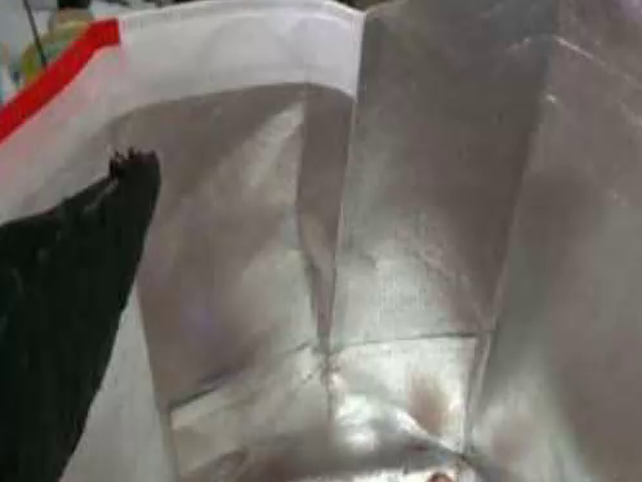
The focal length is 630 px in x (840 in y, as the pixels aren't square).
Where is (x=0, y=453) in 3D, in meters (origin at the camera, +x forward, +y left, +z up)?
(0.080, 0.039, -0.019)

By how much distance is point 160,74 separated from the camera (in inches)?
9.80

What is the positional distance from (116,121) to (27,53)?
0.849 meters

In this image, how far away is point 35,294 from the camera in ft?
0.289

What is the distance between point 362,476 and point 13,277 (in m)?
0.359

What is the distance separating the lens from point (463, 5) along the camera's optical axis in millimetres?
287

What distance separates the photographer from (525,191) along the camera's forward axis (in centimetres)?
33.8

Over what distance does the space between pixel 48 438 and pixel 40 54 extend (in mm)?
983

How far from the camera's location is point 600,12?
0.272 meters

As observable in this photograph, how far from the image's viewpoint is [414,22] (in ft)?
0.950

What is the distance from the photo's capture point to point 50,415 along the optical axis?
3.61 inches

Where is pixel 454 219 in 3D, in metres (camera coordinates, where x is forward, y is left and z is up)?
(0.347, -0.075, 0.009)

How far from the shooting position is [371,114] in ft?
1.021

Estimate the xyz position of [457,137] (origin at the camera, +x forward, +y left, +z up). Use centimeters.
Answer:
(32.2, -7.1, 4.0)

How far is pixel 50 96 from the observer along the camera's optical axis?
219mm
